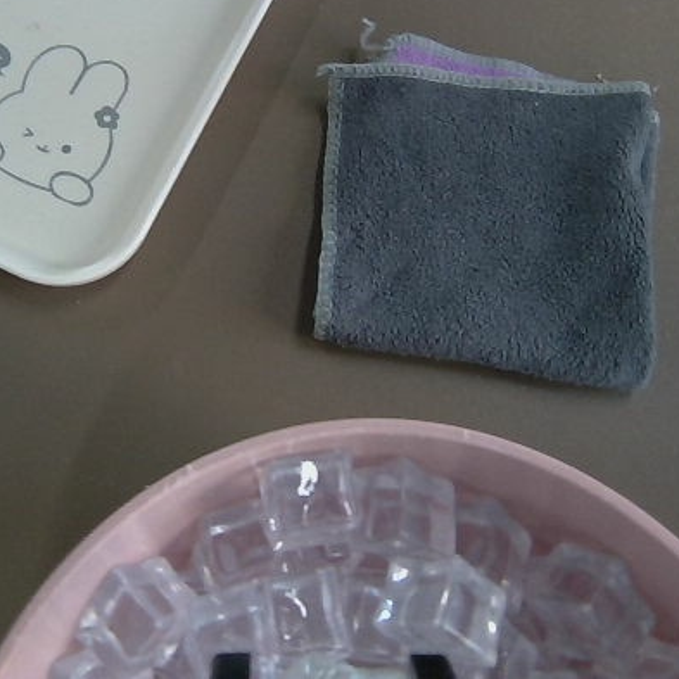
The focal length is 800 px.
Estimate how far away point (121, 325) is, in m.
0.302
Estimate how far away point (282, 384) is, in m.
0.295
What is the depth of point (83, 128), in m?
0.326
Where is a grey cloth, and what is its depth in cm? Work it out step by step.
Location: (488, 213)
Edge pixels: (323, 220), (651, 229)
Span in pixels = sqrt((651 - 323)^2 + (229 - 220)^2) = 328 px
True span ≈ 12.0 cm
Distance from the camera = focal length * true span / span in pixels = 800 * 12.0 / 328 = 29.3 cm
